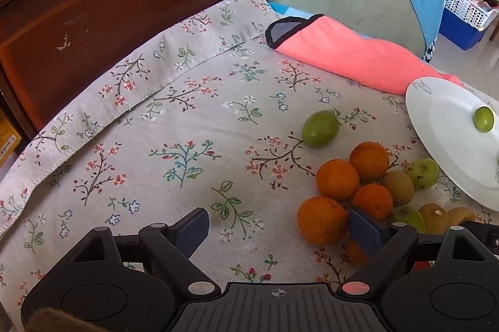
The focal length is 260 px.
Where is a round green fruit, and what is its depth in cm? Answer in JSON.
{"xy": [321, 128], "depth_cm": 21.2}
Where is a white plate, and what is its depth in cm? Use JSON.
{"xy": [440, 109], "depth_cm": 28.3}
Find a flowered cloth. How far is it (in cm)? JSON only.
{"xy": [197, 120], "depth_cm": 22.8}
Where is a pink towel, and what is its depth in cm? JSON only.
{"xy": [323, 43], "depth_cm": 30.1}
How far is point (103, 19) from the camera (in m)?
0.192
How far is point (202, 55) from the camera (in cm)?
29.6
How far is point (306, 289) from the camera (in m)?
0.061
